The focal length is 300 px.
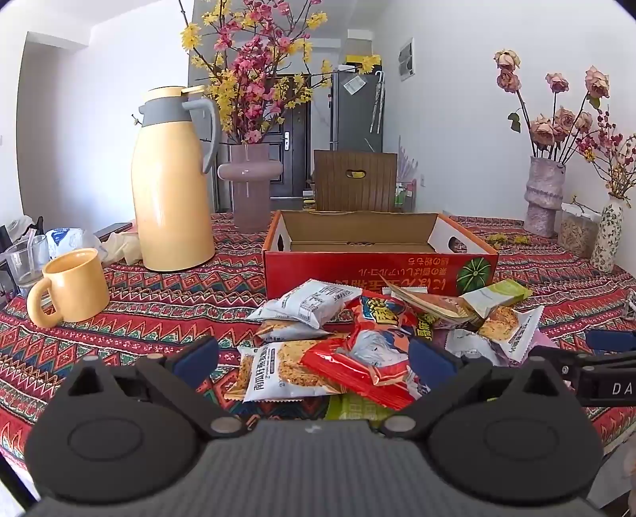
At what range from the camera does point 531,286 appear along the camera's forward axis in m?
0.42

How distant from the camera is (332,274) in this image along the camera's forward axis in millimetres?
366

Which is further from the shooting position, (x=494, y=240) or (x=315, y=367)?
(x=494, y=240)

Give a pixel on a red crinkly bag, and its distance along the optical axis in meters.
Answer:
(357, 358), 0.197 meters

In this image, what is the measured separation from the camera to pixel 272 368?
0.22 m

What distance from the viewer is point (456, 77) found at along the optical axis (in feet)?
4.40

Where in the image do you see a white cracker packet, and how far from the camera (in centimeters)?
(286,374), 21.6 centimeters

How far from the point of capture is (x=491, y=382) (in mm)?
76

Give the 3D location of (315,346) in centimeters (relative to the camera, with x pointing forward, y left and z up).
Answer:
(20.4, -0.1, -5.7)

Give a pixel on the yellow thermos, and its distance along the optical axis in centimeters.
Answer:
(171, 182), 41.7 centimeters

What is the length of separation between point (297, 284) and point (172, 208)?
24.2cm

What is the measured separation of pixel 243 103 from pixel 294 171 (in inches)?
174.58

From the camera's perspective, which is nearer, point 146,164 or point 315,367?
point 315,367

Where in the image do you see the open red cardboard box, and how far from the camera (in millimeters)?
(377,263), 361 millimeters

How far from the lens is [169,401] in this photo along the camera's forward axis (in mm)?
64

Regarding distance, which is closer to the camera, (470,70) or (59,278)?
(59,278)

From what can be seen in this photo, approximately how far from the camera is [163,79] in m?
2.22

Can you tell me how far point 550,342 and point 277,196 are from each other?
4.87 meters

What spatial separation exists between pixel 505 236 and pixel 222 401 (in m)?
0.74

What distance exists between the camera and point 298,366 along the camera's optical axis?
0.22m

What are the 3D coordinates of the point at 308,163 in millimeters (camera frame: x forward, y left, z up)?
(4706, 93, 1683)
